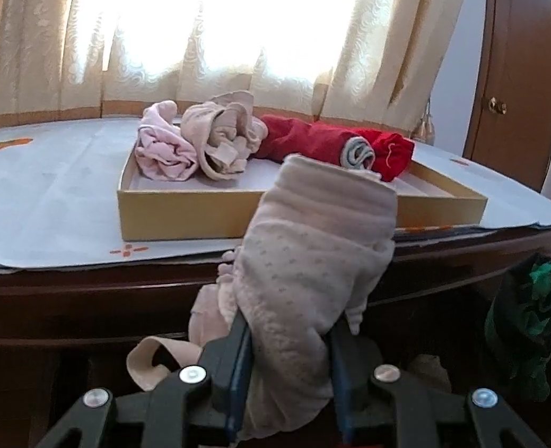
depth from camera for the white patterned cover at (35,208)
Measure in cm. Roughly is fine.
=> 16 centimetres.
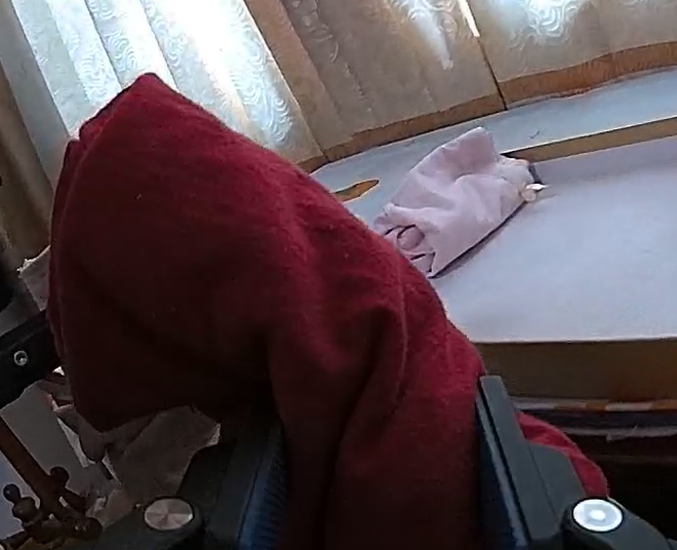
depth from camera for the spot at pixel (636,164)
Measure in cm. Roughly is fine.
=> 40 centimetres.
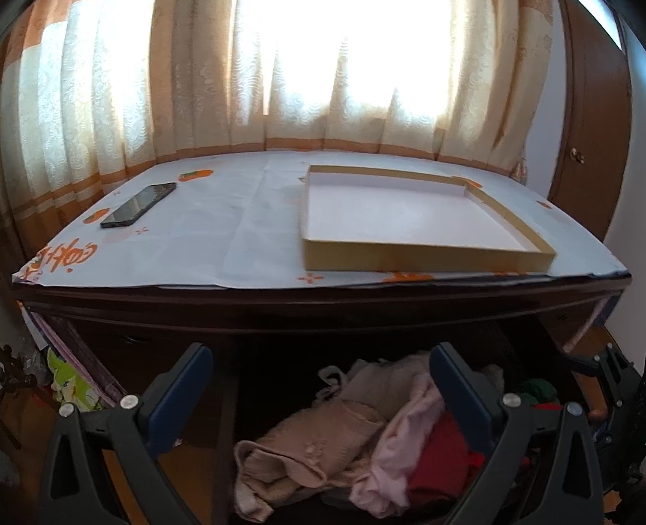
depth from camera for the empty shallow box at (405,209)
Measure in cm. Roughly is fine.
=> 32 centimetres.
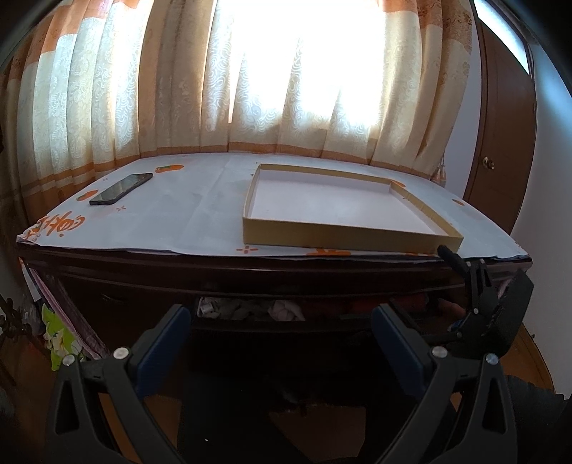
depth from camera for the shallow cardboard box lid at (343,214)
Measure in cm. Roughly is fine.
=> 28 centimetres.
